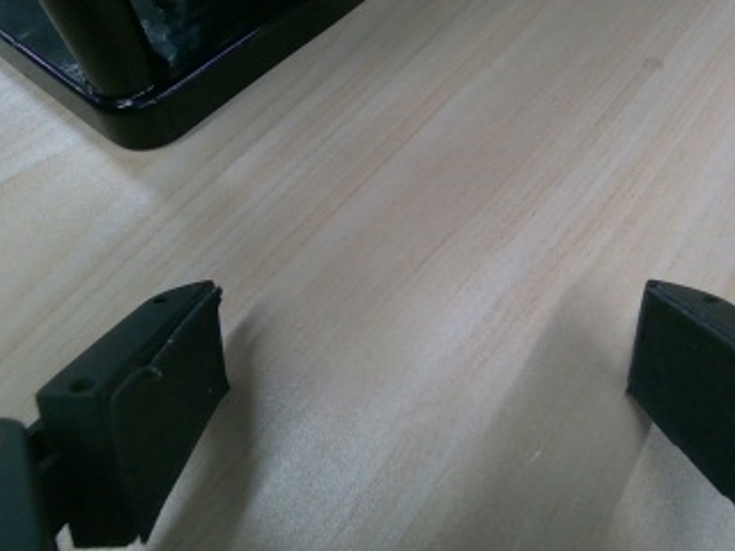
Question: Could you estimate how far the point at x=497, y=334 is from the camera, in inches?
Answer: 4.2in

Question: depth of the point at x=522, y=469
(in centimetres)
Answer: 9.4cm

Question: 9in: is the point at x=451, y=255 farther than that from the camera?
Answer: no

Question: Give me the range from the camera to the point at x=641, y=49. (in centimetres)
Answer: 14.8cm

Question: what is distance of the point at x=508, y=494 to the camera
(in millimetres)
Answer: 92mm

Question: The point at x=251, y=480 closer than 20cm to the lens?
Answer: yes

